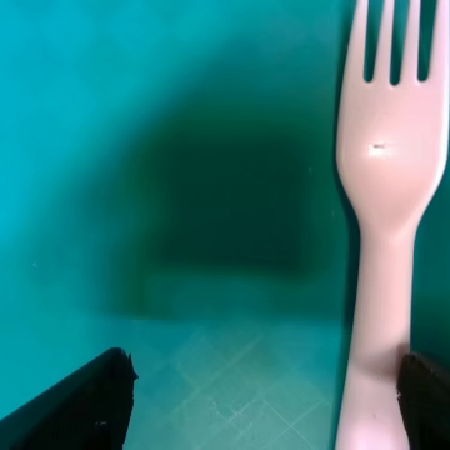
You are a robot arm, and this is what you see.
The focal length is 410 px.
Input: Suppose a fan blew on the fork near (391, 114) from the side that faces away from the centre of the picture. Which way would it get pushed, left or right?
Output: left
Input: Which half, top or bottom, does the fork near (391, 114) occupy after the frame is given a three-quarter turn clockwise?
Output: top
